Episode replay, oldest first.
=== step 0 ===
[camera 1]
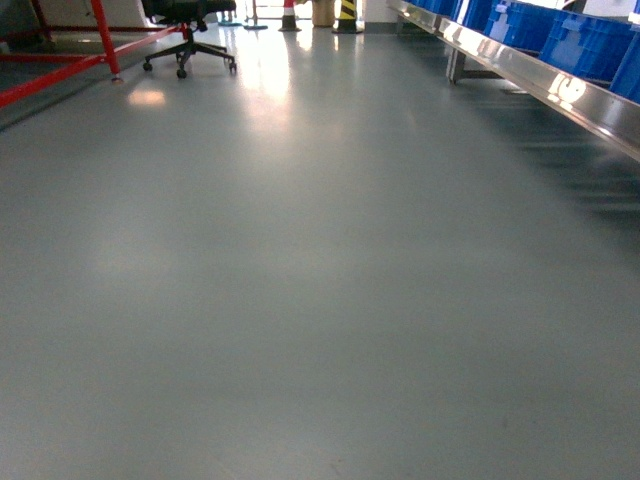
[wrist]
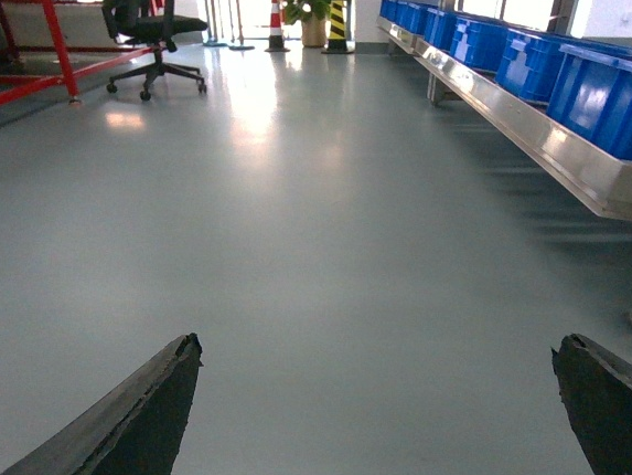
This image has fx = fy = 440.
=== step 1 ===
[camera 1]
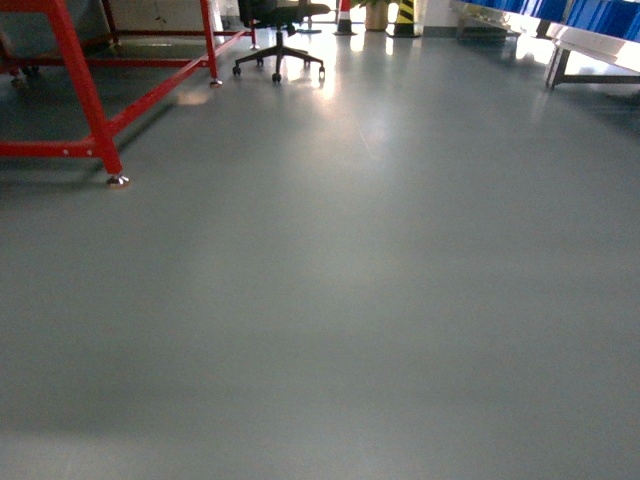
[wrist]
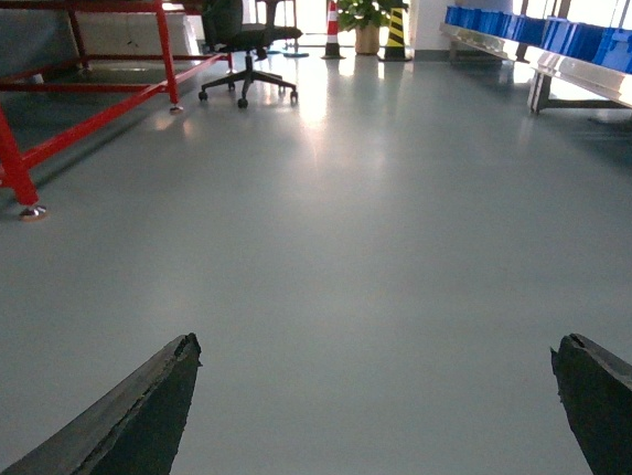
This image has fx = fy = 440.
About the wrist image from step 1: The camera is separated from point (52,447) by 6.8 cm.
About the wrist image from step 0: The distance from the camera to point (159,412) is 8.2 cm.
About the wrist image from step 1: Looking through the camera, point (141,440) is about 7.7 cm away.
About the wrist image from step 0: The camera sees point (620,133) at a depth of 81.1 cm.
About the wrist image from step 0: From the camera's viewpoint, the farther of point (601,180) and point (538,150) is point (538,150).
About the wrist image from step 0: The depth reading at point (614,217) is 82.8 cm.
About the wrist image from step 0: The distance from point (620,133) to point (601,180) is 9.8 cm.
